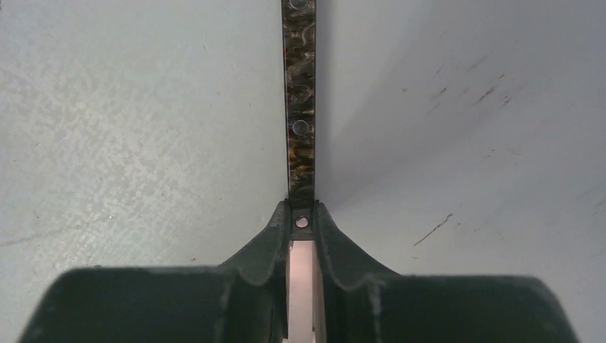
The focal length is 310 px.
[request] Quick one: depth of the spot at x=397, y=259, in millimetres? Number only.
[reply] 166
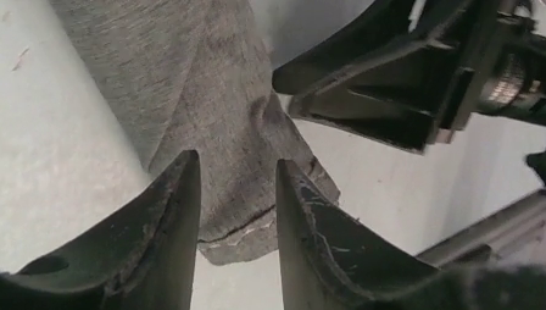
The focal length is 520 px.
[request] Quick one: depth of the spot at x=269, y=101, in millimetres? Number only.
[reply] 291
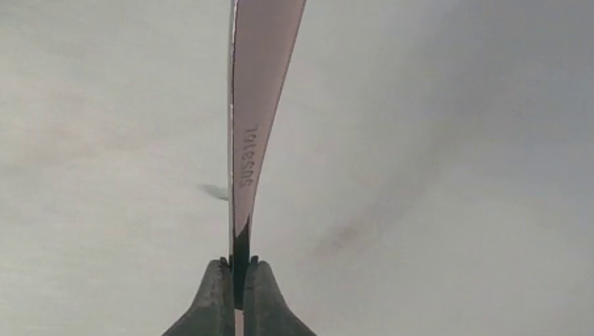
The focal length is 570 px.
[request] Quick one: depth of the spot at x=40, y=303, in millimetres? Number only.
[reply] 244
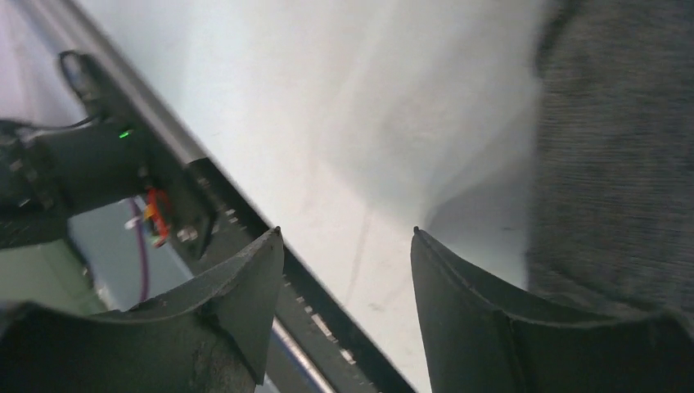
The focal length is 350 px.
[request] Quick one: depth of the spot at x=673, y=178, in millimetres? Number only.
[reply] 77
